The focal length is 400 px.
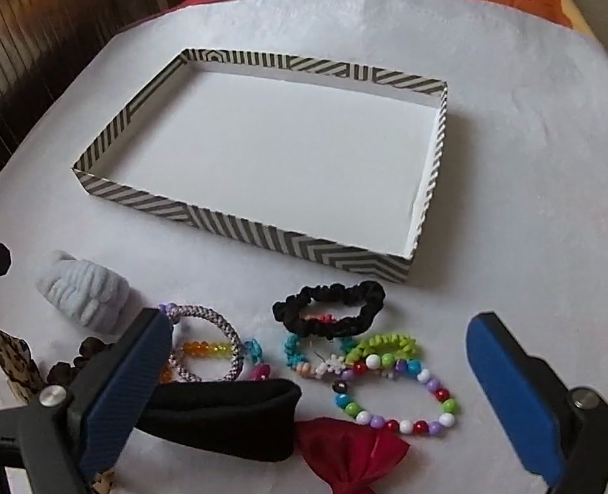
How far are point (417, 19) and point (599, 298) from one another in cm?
38.8

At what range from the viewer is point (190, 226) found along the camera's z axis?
1.080 feet

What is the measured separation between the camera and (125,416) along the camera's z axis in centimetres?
8.3

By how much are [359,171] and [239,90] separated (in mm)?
192

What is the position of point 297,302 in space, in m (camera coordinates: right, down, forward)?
(-0.004, 0.039, 0.272)

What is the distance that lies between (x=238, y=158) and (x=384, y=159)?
0.460 ft

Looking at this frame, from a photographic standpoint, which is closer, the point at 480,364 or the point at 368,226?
the point at 480,364

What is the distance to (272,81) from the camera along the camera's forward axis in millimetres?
438

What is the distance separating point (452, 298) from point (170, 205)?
233 mm

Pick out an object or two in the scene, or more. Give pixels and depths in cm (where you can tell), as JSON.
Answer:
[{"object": "green bead bracelet", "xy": [385, 345]}, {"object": "tray", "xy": [238, 223], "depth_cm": 29.0}, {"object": "black scrunchie", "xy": [331, 310], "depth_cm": 27.8}, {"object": "multicoloured bead bracelet", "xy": [398, 396]}, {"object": "black headband", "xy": [231, 416], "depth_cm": 20.0}]

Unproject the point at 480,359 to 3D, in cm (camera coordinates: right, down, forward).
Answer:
(5.1, 3.4, 10.3)

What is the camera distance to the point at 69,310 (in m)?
0.255

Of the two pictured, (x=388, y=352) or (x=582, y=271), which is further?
(x=582, y=271)

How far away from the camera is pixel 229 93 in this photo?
1.421 ft

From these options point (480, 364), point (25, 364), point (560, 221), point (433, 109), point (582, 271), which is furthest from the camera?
point (433, 109)

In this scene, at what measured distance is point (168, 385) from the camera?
0.720 ft

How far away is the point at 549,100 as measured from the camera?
38.3 cm

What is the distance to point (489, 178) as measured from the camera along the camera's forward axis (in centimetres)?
33.6
